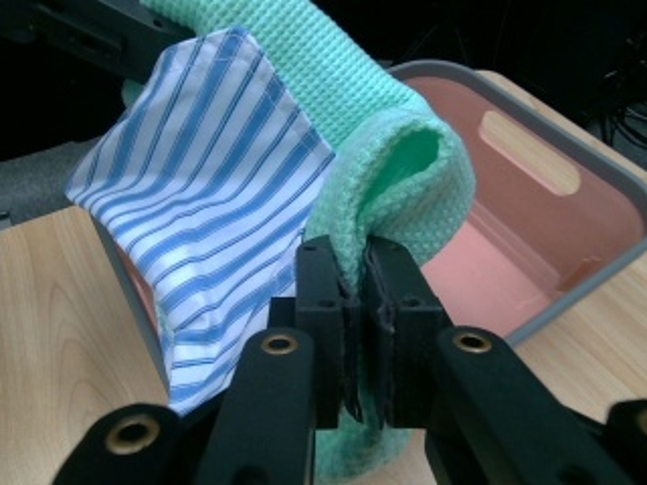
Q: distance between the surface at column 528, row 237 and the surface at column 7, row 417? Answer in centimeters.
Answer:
34.9
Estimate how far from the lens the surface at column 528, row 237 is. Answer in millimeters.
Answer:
319
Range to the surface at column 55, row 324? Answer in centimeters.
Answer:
27.5
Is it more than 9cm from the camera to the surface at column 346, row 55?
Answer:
yep
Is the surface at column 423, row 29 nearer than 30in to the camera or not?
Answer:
nope
